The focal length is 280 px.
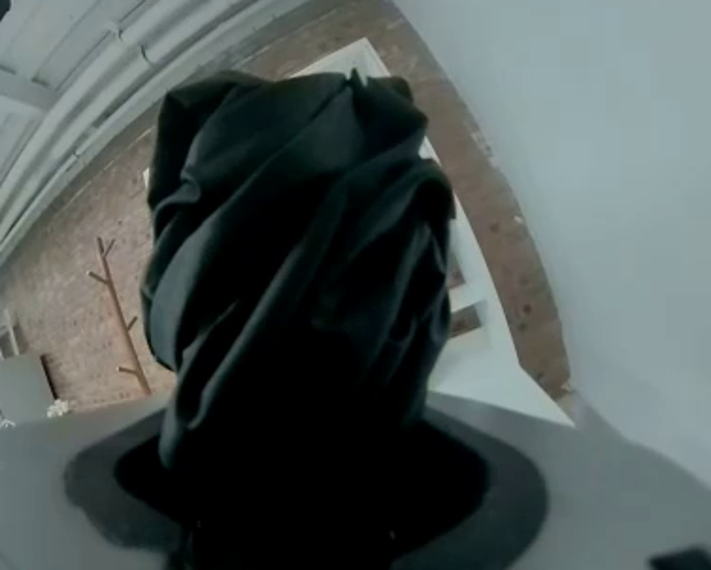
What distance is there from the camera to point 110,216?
1272 millimetres

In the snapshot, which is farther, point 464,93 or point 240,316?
point 464,93

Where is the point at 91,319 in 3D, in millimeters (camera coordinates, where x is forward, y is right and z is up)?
(1385, -1700, -282)

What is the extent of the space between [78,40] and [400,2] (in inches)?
66.26

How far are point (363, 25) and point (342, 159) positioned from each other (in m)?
1.48

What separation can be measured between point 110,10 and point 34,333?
2578 mm

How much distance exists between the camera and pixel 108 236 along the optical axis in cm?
129.0

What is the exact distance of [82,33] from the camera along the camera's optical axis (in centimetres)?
70.6

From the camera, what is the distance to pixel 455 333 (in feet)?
3.65

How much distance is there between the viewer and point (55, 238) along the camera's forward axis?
1.36m

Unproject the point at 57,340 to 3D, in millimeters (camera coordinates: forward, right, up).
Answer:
(1474, -2250, -516)

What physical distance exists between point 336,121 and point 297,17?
160.8cm

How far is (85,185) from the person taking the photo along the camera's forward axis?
1.28 m

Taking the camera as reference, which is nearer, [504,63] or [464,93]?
[504,63]

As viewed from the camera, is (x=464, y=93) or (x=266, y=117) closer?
(x=266, y=117)

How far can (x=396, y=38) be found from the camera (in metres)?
1.01

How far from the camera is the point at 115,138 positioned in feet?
3.97

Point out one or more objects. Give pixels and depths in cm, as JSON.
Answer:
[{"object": "folded black umbrella", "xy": [298, 335], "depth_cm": 6.2}]
